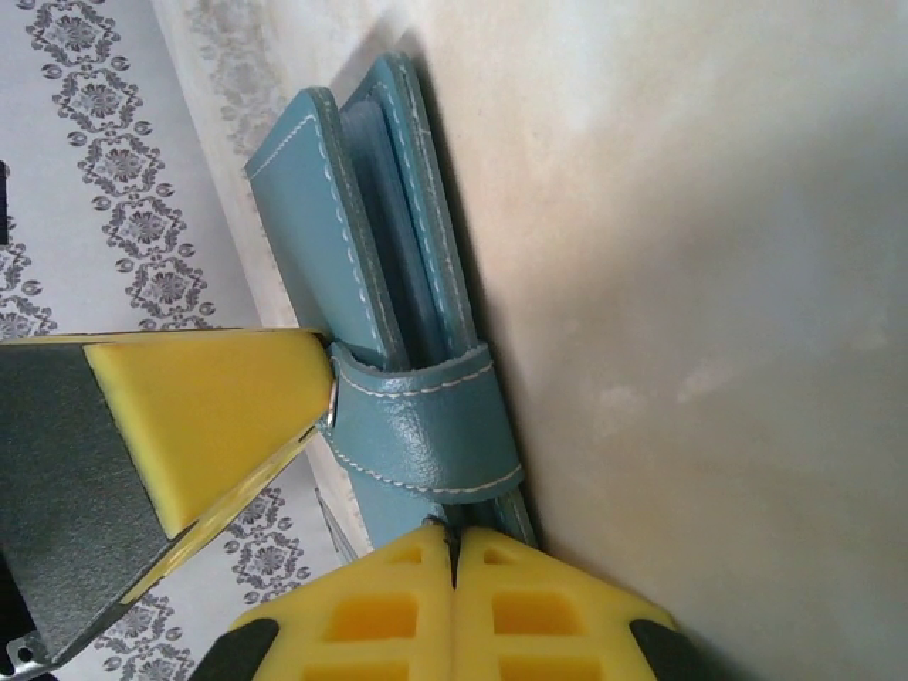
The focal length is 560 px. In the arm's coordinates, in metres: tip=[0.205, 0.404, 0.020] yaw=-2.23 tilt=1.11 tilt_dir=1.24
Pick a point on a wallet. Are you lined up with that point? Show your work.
Wallet: at (345, 180)
Spot straight below the gripper: (519, 526)
Error right in the image ≈ -0.032 m
Error up in the image ≈ 0.054 m
Image right, in the arm's axes = (cos(yaw), sin(yaw)) = (cos(-2.23), sin(-2.23)) = (-0.612, -0.790)
Image up, in the arm's axes = (-sin(yaw), cos(yaw)) = (0.790, -0.612)
Move = error right · image right + error up · image up = -0.032 · (-0.612, -0.790) + 0.054 · (0.790, -0.612) = (0.062, -0.008) m
New position = tip + move = (0.205, 0.404) + (0.062, -0.008) = (0.267, 0.396) m
Distance to move = √(0.062² + (-0.008)²) = 0.063 m
Lined up (within 0.02 m)? 0.063 ≥ 0.02, so no
